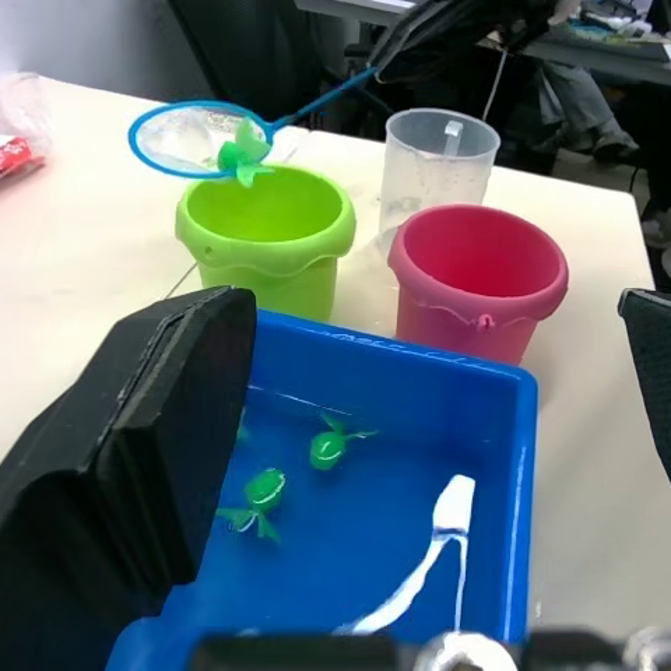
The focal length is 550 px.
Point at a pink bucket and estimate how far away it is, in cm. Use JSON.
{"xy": [452, 243], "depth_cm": 39.2}
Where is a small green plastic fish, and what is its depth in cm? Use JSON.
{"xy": [330, 446], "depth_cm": 30.2}
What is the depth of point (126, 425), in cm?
5.8
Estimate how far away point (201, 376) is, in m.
0.071
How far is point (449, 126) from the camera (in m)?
0.484
